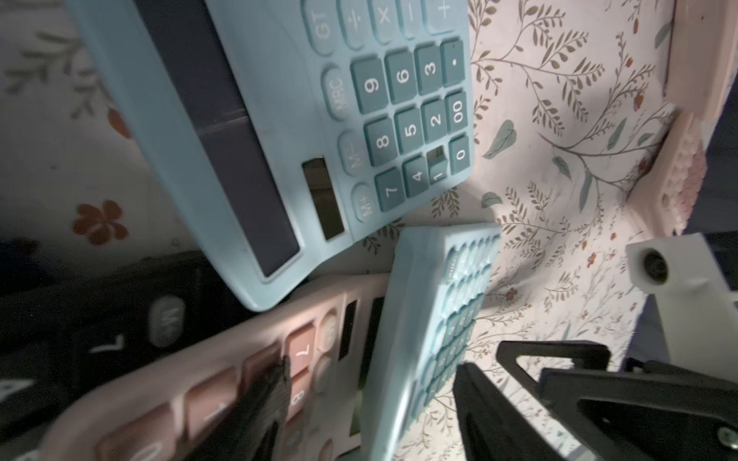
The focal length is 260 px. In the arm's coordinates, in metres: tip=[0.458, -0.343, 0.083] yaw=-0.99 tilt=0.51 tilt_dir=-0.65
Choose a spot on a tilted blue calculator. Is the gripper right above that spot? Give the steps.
Tilted blue calculator: at (436, 320)
Where the gripper would land: (337, 325)
Error right in the picture ~ 0.042 m
Error up in the picture ~ 0.001 m
Picture right, in the arm's axes = (cos(yaw), sin(yaw)) = (cos(-0.99), sin(-0.99)) = (0.549, -0.836)
Picture up, in the arm's axes = (-sin(yaw), cos(yaw)) = (0.836, 0.549)
Move = error right * picture right + error up * picture up = 0.042 * (0.549, -0.836) + 0.001 * (0.836, 0.549) = (0.024, -0.035) m
New position = tip + move = (0.458, -0.343) + (0.024, -0.035) = (0.482, -0.378) m
Length of the move = sqrt(0.024**2 + (-0.035)**2) = 0.042 m
Lined up (within 0.02 m)? 0.042 >= 0.02, so no
